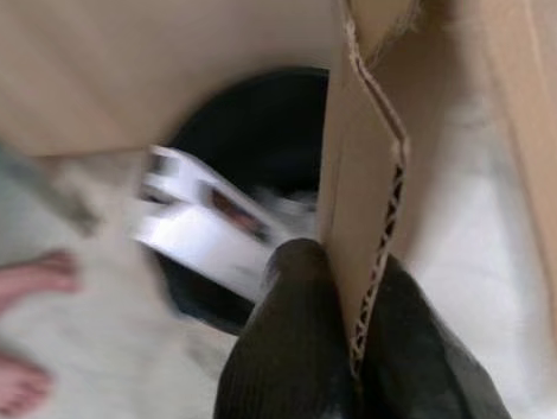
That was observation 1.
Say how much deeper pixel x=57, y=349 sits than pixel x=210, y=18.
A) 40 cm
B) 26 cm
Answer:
B) 26 cm
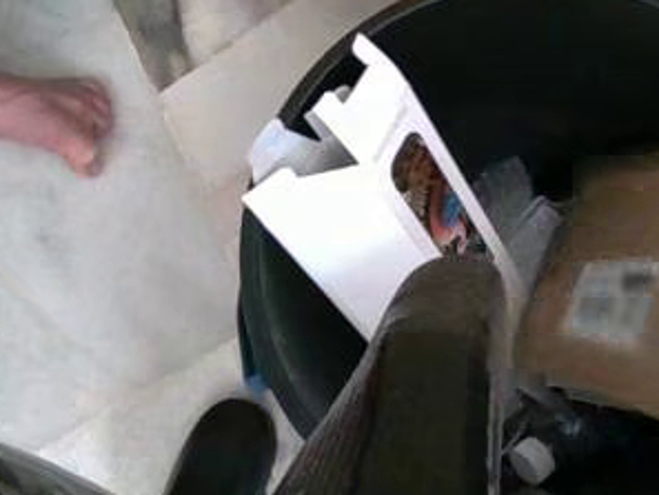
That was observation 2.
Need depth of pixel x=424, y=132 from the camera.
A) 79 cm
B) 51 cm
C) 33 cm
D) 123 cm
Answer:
B) 51 cm
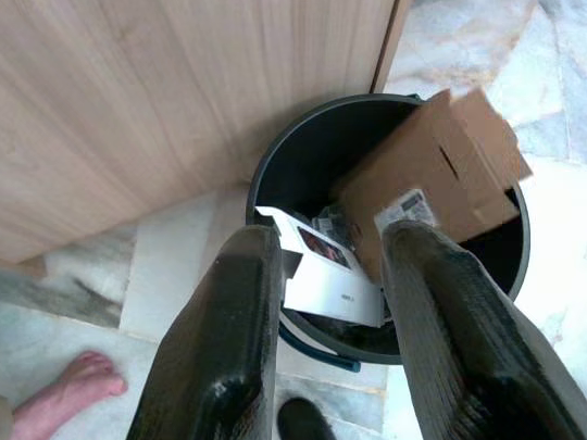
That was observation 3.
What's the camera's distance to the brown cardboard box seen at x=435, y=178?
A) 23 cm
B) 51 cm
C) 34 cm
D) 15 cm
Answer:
B) 51 cm
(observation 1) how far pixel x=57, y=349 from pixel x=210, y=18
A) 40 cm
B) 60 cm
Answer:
B) 60 cm
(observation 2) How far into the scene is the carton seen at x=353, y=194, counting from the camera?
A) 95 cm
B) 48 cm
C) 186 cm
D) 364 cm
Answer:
B) 48 cm
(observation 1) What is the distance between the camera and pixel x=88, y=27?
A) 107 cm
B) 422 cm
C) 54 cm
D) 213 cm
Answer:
C) 54 cm
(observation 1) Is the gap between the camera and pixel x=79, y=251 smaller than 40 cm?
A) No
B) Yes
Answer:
A) No
